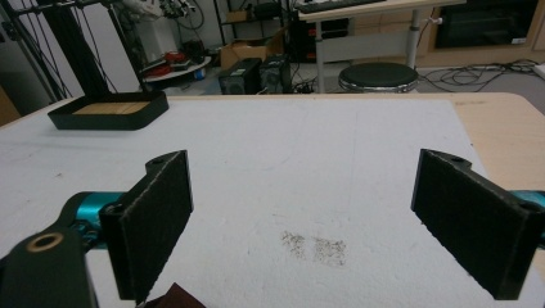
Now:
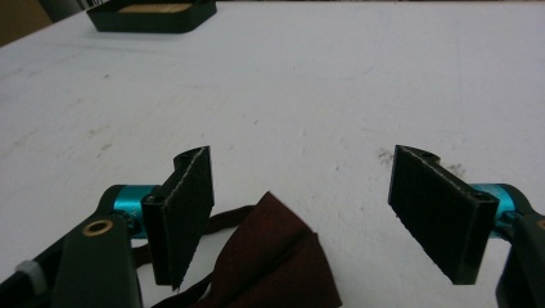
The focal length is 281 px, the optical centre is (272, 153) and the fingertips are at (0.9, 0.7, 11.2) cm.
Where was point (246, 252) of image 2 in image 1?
out of view
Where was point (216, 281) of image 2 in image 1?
out of view
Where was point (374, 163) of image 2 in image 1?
[278, 245]
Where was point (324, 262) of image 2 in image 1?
out of view
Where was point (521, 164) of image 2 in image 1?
[386, 236]
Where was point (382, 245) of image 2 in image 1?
out of view
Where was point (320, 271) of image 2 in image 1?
out of view
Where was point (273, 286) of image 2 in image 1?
out of view
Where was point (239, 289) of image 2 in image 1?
out of view
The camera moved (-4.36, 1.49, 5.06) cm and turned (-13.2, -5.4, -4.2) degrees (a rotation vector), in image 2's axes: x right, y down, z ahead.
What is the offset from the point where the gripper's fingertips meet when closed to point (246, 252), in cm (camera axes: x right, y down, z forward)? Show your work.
Match in image 1: out of view, so can't triangulate
Depth ≈ 13.1 cm
Right of the camera = (x - centre x) * depth / focal length = (246 - 272) * 13.1 / 281 = -1.2 cm
Down from the camera = (y - centre y) * depth / focal length = (252 - 153) * 13.1 / 281 = 4.6 cm
Offset = (right, down, depth) - fingertips = (-1.2, 4.6, 13.1) - (0.9, 0.7, 11.2) = (-2.1, 3.9, 1.9) cm
Between the fingers? no
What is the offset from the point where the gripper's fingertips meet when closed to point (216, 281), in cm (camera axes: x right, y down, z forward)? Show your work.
Match in image 1: out of view, so can't triangulate
Depth ≈ 13.2 cm
Right of the camera = (x - centre x) * depth / focal length = (216 - 272) * 13.2 / 281 = -2.6 cm
Down from the camera = (y - centre y) * depth / focal length = (281 - 153) * 13.2 / 281 = 6.0 cm
Offset = (right, down, depth) - fingertips = (-2.6, 6.0, 13.2) - (0.9, 0.7, 11.2) = (-3.5, 5.3, 2.0) cm
Between the fingers? no
